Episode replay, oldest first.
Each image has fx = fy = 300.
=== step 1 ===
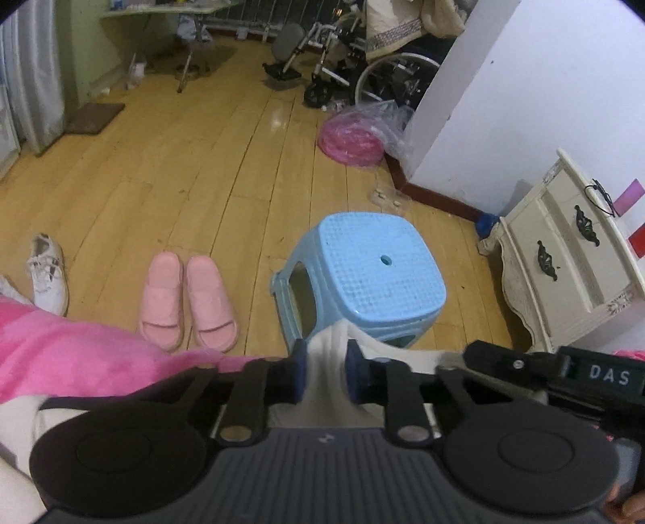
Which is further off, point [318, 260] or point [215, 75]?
point [215, 75]
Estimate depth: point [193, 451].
0.052 metres
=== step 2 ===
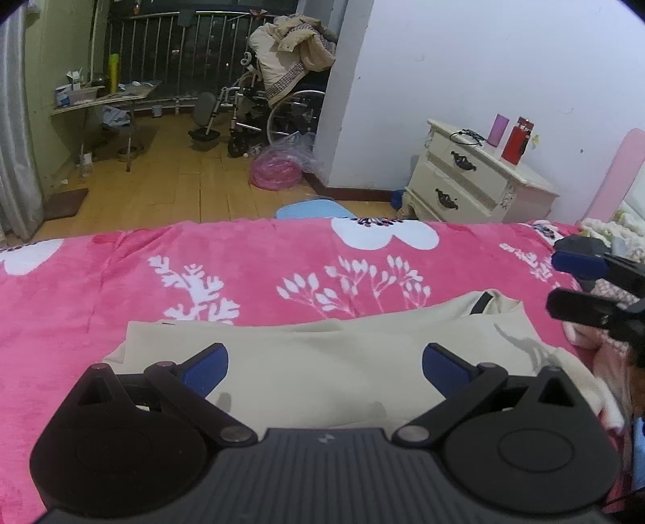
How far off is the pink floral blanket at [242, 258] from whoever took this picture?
0.354 metres
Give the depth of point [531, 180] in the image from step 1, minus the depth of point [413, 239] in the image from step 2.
0.531 metres
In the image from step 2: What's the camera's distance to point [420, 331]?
0.292 metres
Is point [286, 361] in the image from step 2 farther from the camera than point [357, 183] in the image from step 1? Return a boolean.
false
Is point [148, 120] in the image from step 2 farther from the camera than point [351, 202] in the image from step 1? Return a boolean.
true
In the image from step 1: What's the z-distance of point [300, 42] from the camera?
1.130 metres
